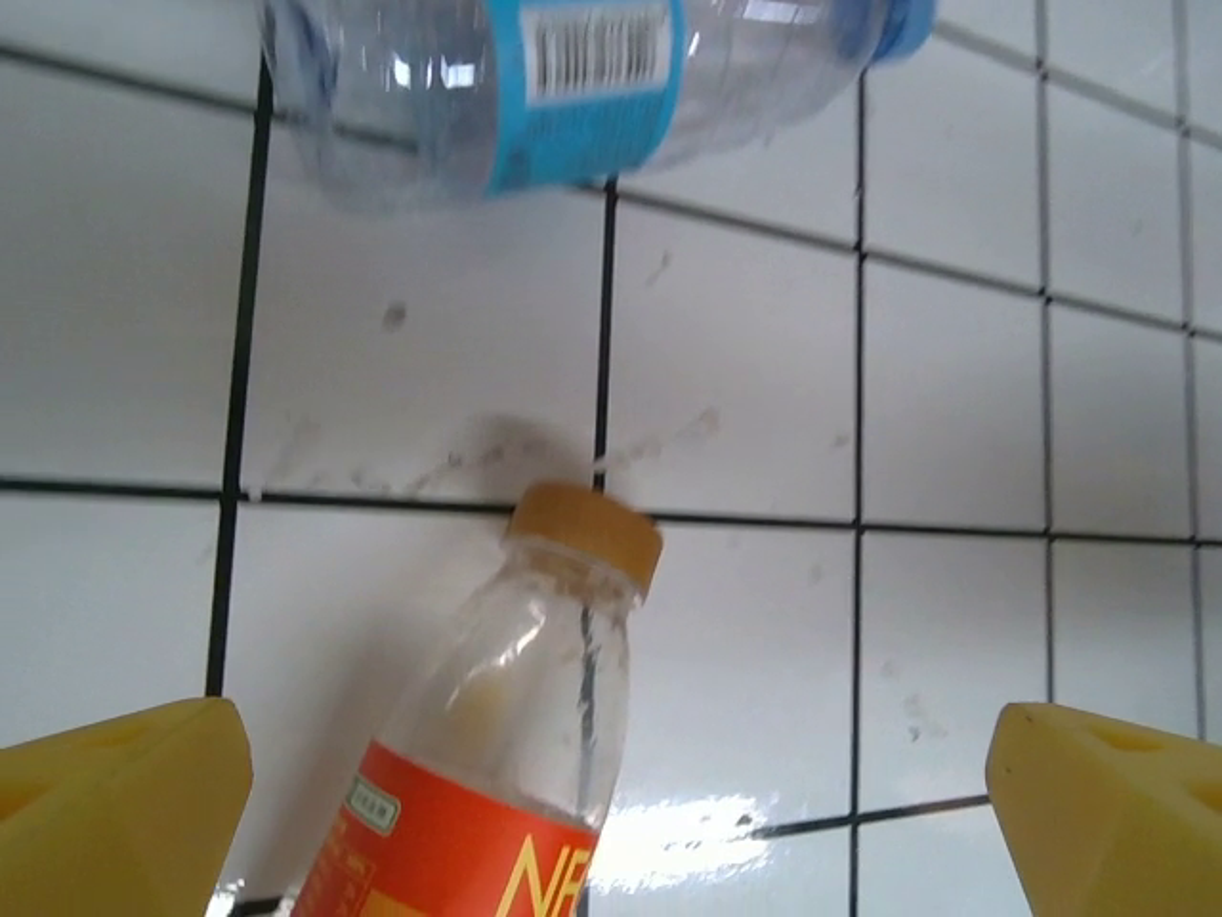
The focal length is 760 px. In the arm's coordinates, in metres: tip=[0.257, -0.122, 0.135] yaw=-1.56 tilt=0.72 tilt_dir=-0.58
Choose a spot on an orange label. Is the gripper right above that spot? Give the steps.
Orange label: at (417, 845)
Spot straight below the gripper: (440, 648)
Gap right in the picture ≈ -0.010 m
Gap up in the picture ≈ -0.035 m
Picture right, in the arm's axes = (cos(yaw), sin(yaw)) = (cos(-1.56), sin(-1.56)) = (0.011, -1.000)
Picture up, in the arm's axes = (-sin(yaw), cos(yaw)) = (1.000, 0.011)
Move = gap right × picture right + gap up × picture up = -0.010 × (0.011, -1.000) + (-0.035) × (1.000, 0.011) = (-0.035, 0.010) m
Goal = tip + move = (0.257, -0.122) + (-0.035, 0.010) = (0.222, -0.112) m
Length of the move = √((-0.035)² + 0.010²) = 0.036 m
Lined up (within 0.02 m)? 0.036 ≥ 0.02, so no
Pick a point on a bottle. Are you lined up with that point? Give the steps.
Bottle: at (472, 812)
Spot straight below the gripper: (440, 648)
Gap right in the picture ≈ 0.000 m
Gap up in the picture ≈ -0.029 m
Picture right, in the arm's axes = (cos(yaw), sin(yaw)) = (cos(-1.56), sin(-1.56)) = (0.011, -1.000)
Picture up, in the arm's axes = (-sin(yaw), cos(yaw)) = (1.000, 0.011)
Move = gap right × picture right + gap up × picture up = 0.000 × (0.011, -1.000) + (-0.029) × (1.000, 0.011) = (-0.029, 0.000) m
Goal = tip + move = (0.257, -0.122) + (-0.029, 0.000) = (0.228, -0.122) m
Length of the move = √((-0.029)² + 0.000²) = 0.029 m
Lined up (within 0.02 m)? 0.029 ≥ 0.02, so no
